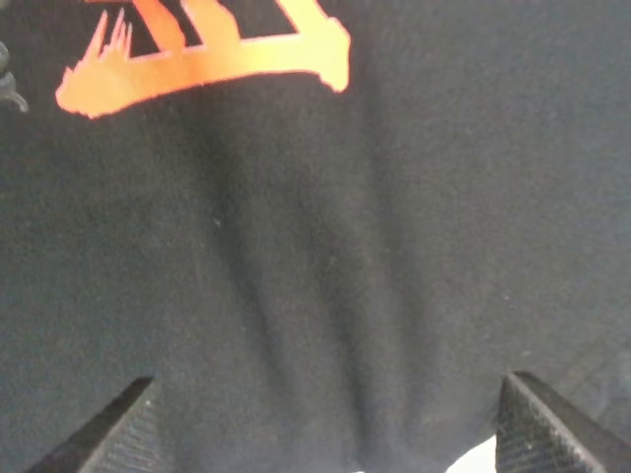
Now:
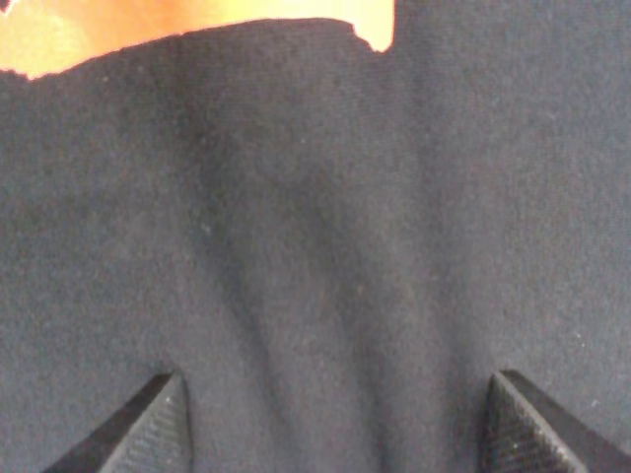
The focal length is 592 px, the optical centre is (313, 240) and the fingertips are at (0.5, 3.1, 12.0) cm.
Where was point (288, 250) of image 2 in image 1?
[279, 234]
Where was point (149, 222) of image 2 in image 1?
[175, 219]
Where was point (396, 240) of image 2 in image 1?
[357, 222]
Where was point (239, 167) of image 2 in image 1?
[242, 173]
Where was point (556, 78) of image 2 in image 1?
[471, 104]
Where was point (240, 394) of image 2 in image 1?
[243, 353]
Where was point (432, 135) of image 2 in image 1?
[381, 148]
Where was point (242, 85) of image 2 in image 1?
[244, 116]
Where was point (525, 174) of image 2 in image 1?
[454, 175]
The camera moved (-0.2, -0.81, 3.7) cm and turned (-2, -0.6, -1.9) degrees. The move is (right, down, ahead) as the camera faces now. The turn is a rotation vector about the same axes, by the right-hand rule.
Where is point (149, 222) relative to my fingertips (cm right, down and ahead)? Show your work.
In image 1: (175, 219)
Lens distortion: small
Corrected for the turn = (175, 219) rotated by (2, 0.6, 1.9) degrees = (182, 194)
Shift in x = 182 − 149 = 33 px
Pixels from centre = 182 − 313 = -131 px
Depth = (focal length × move right − pixels from centre × move ahead) ÷ shift = (592 × (-0.2) − (-131) × 3.7) ÷ 33 = (-118.4 − (-484.7)) ÷ 33 = 366.3 ÷ 33 = 11.1 cm
Right of the camera = (x − centre x) × depth ÷ focal length = (149 − 313) × 11.1 ÷ 592 = -3.1 cm
Down from the camera = (y − centre y) × depth ÷ focal length = (222 − 240) × 11.1 ÷ 592 = -0.3 cm
From the fingertips = (right, down, depth) − fingertips = (-3.1, -0.3, 11.1) − (0.5, 3.1, 12.0) = (-3.6, -3.4, -0.9) cm
Would closing now pinch that exact spot? no
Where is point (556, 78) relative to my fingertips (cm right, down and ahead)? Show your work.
In image 1: (471, 104)
Lens distortion: small
Corrected for the turn = (471, 104) rotated by (2, 0.6, 1.9) degrees = (484, 87)
Shift in x = 484 − 556 = -72 px
Pixels from centre = 484 − 313 = 171 px
Depth = (focal length × move right − pixels from centre × move ahead) ÷ shift = (592 × (-0.2) − 171 × 3.7) ÷ (-72) = (-118.4 − 632.7) ÷ (-72) = -751.1 ÷ (-72) = 10.4 cm
Right of the camera = (x − centre x) × depth ÷ focal length = (556 − 313) × 10.4 ÷ 592 = 4.3 cm
Down from the camera = (y − centre y) × depth ÷ focal length = (78 − 240) × 10.4 ÷ 592 = -2.8 cm
From the fingertips = (right, down, depth) − fingertips = (4.3, -2.8, 10.4) − (0.5, 3.1, 12.0) = (3.8, -5.9, -1.6) cm
Would closing now pinch that exact spot? no
